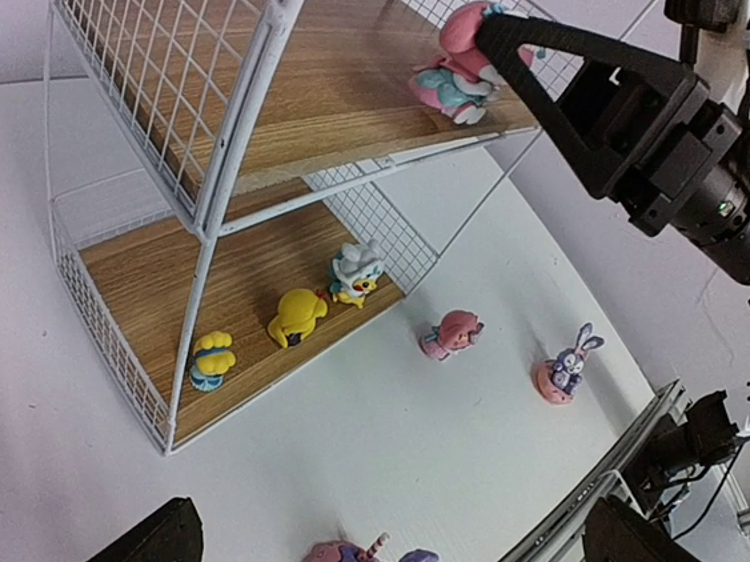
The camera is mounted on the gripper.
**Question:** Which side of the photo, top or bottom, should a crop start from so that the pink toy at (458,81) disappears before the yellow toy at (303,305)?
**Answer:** Top.

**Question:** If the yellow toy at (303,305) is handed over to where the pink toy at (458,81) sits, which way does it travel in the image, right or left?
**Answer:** Right.

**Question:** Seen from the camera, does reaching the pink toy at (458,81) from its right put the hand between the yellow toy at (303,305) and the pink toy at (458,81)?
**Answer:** No.

